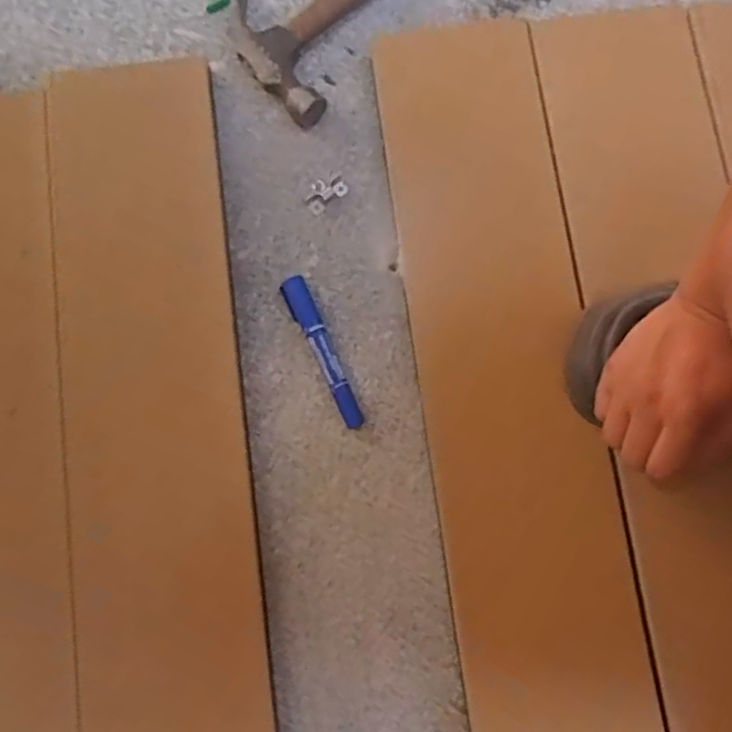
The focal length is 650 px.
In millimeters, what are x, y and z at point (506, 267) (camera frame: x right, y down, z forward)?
(120, -84, 559)

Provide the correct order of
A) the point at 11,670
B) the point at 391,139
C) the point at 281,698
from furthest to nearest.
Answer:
the point at 11,670, the point at 391,139, the point at 281,698

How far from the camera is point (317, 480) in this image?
1.835ft

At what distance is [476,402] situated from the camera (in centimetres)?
54.5

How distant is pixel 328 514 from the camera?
55.4cm

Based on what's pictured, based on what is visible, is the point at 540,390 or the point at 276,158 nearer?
the point at 540,390

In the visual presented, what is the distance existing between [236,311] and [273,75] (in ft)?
0.72

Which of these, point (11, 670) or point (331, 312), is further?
point (11, 670)

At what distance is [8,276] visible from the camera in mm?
584

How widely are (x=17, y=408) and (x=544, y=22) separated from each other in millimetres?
606

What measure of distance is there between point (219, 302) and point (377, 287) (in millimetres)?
140

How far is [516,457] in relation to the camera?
534 millimetres

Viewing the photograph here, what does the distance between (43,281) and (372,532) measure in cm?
37.3

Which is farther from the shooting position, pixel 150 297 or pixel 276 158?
pixel 276 158

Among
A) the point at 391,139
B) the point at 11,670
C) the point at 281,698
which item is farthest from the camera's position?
the point at 11,670

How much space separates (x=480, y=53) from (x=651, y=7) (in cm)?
18.0

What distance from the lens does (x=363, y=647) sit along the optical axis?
1.752 feet

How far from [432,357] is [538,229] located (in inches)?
5.77

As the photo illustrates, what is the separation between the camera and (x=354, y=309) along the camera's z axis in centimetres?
58.3

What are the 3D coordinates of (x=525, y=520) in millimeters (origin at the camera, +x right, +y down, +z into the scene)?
(128, 124, 527)

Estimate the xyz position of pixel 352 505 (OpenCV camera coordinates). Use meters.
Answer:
(-0.011, 0.118, 0.556)

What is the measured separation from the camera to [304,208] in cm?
59.8

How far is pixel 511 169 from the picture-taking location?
0.58 m
